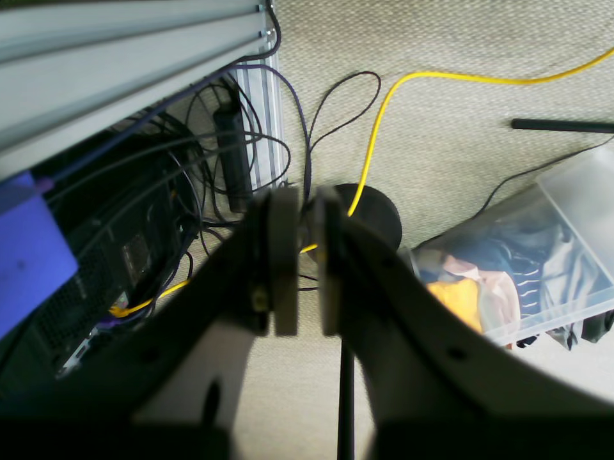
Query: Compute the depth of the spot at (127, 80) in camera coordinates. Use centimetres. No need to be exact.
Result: 22 cm
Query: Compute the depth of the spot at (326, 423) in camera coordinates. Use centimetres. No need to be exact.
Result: 127 cm
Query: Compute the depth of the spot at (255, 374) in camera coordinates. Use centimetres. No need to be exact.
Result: 113 cm
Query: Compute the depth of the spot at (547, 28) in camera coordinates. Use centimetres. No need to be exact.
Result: 50 cm
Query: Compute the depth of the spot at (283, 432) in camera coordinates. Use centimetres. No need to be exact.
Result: 135 cm
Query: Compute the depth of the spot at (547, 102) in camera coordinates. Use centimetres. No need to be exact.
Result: 56 cm
